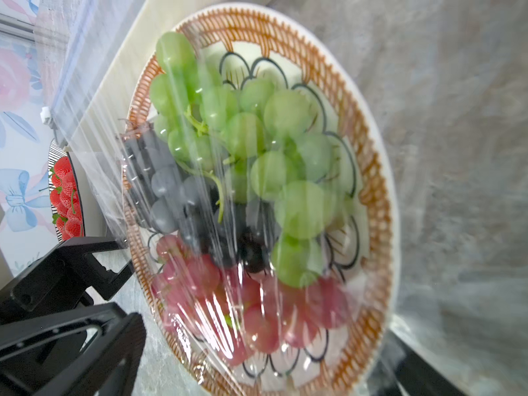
The bowl at x=258, y=43: still ahead of the fingertips after they advance 10 cm in the direction they face? Reply YES or NO.
NO
In the gripper's camera frame: up or down to point at the bowl at x=258, y=43?
The answer is up.
